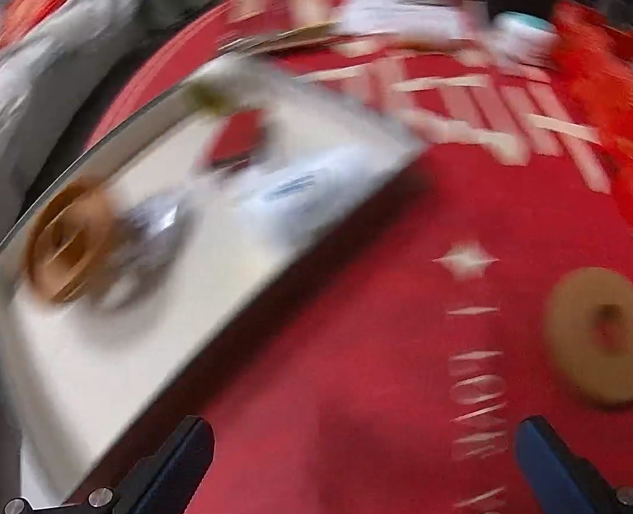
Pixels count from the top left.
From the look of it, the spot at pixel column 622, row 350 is 14.1 centimetres from the camera.
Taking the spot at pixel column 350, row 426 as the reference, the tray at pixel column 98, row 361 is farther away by 2.7 centimetres.
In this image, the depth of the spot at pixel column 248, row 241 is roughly 20.7 centimetres.
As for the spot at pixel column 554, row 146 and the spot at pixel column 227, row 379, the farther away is the spot at pixel column 554, row 146.
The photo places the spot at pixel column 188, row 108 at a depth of 28.6 centimetres.
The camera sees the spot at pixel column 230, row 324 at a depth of 15.4 centimetres.
